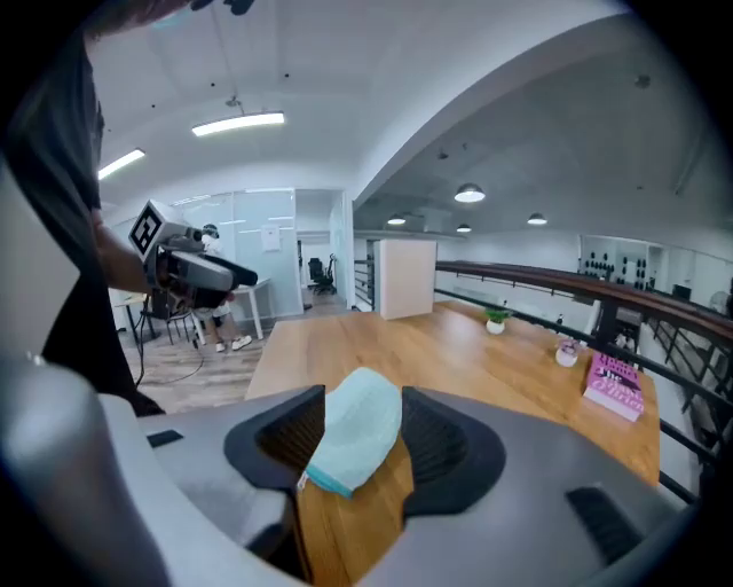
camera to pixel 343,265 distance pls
342.8 centimeters from the camera.
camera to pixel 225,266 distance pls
22.4 centimeters from the camera.
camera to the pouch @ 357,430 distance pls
20.8 centimeters from the camera.
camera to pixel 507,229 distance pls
431.4 centimeters from the camera.
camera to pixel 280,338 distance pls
54.2 centimeters from the camera.
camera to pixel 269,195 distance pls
240.5 centimeters from the camera.
